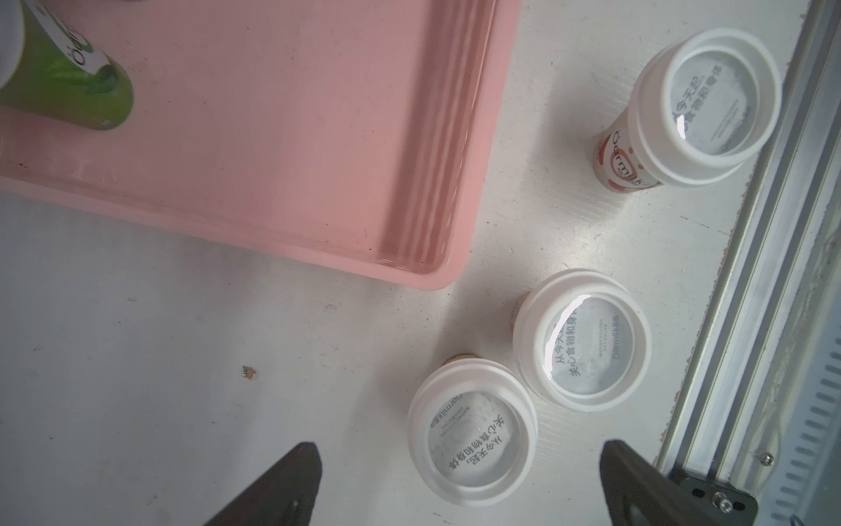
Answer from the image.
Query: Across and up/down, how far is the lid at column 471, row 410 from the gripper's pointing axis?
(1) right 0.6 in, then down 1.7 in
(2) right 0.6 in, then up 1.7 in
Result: 1
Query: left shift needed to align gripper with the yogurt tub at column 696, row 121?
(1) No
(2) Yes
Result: 1
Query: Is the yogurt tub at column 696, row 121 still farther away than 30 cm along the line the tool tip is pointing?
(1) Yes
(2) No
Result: 2
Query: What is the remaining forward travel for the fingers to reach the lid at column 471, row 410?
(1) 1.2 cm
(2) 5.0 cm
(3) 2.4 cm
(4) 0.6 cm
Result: 2
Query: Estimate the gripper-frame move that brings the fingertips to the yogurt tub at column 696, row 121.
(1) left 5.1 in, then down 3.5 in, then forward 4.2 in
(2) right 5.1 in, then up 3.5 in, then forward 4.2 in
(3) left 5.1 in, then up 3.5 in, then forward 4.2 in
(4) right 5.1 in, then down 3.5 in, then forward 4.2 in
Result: 2
